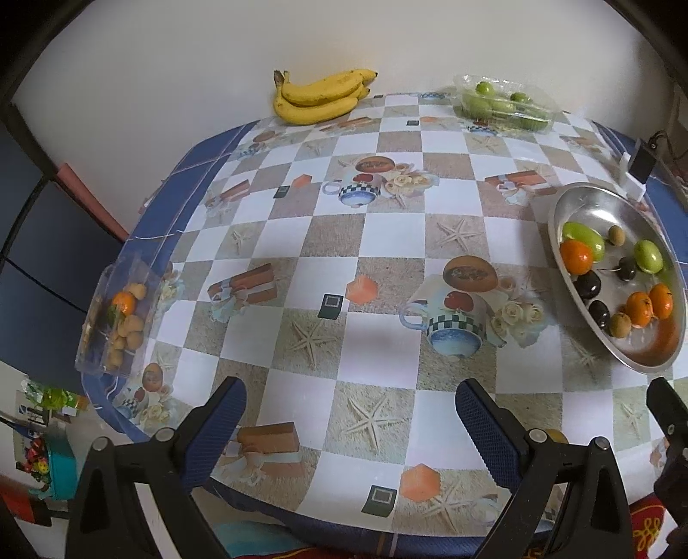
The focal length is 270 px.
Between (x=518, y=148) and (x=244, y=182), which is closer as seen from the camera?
(x=518, y=148)

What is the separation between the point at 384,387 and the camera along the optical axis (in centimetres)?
20.6

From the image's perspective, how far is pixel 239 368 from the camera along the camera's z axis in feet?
0.802

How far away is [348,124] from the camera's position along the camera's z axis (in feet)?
1.306

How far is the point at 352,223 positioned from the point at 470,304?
6.12 inches

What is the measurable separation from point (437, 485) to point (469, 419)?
0.110 meters

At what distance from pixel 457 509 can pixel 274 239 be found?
0.334 meters

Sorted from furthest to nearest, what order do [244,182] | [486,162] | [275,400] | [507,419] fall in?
[244,182] → [486,162] → [275,400] → [507,419]

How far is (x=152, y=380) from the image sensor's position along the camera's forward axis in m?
0.265

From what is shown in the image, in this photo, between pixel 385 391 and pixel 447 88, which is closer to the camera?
pixel 385 391

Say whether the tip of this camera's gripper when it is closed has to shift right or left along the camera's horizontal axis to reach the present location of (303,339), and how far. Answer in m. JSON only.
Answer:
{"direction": "left", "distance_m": 0.042}

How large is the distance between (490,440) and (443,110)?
514 mm

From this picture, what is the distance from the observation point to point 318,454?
190 mm

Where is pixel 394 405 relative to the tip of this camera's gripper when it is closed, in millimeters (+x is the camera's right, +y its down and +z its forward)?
(37, 47, 67)

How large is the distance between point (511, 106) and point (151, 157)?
1.018m

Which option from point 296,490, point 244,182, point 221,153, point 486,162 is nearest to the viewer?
point 296,490

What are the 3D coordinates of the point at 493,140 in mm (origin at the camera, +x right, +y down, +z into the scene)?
(223, -249, 304)

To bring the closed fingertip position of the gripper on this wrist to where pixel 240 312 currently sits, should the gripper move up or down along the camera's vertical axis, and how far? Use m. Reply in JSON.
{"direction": "up", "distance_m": 0.024}

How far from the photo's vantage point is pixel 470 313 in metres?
0.214

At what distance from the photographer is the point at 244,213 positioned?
0.348 m

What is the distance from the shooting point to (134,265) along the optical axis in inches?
10.79

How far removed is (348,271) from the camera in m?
0.263

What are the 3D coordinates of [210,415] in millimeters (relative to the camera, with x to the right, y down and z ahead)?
(-48, 39, 77)

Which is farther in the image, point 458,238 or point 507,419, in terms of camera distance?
point 458,238

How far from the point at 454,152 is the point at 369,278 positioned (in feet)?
0.773

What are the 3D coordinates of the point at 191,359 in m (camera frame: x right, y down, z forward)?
(-0.184, 0.066, 0.264)

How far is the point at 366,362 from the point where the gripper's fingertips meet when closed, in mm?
91
